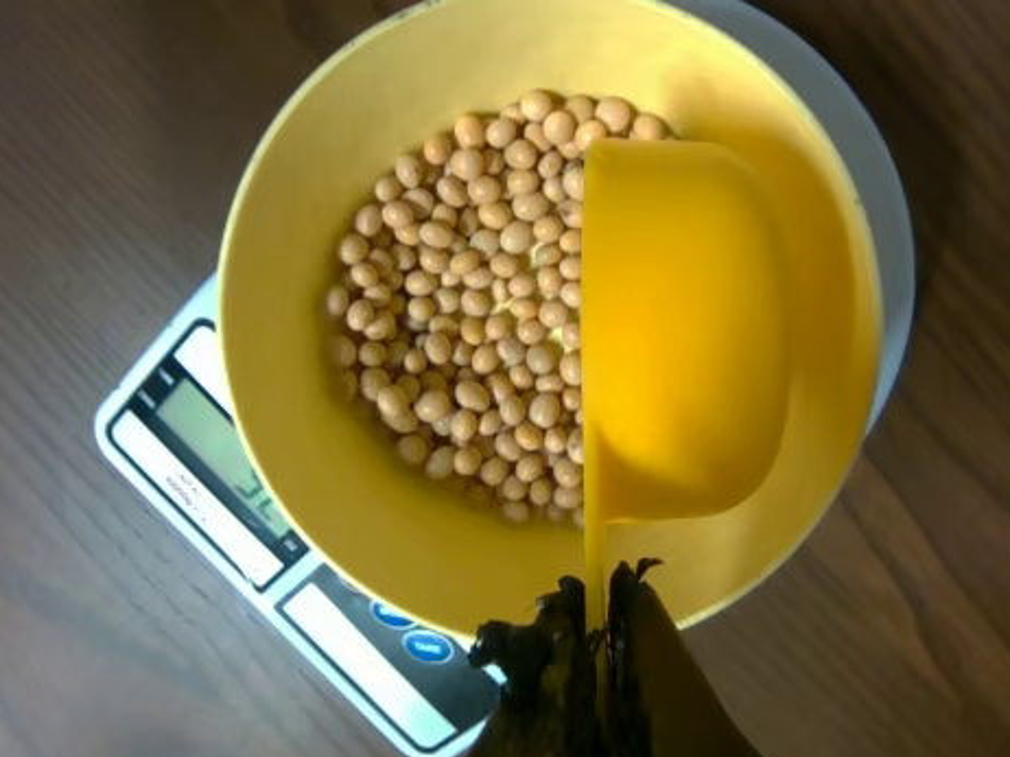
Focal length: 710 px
(1) How long is the yellow scoop at pixel [685, 359], as best you can tell?
Solution: Approximately 0.053 metres
(2) Which one is more in the foreground, the pale-yellow bowl or the yellow scoop at pixel [685, 359]?
Solution: The yellow scoop
(3) How far does the camera sit from the white kitchen scale?
Solution: Approximately 0.216 metres
